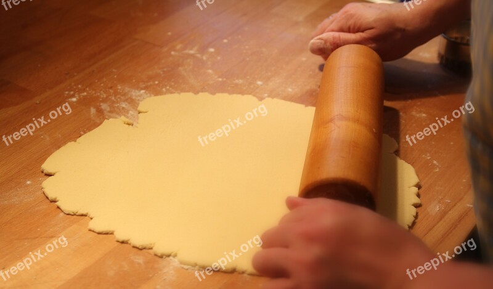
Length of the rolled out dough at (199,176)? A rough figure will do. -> 0.46 m
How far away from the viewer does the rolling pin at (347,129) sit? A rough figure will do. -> 0.91 m
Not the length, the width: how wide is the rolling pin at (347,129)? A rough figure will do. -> 0.08 m
